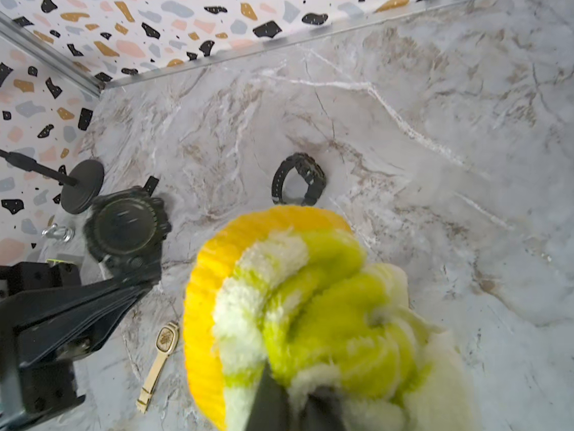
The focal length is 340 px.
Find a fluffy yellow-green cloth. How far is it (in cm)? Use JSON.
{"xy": [310, 311], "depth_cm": 8.5}
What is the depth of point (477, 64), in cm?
46.1
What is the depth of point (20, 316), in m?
0.23
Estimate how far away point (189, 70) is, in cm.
74.8
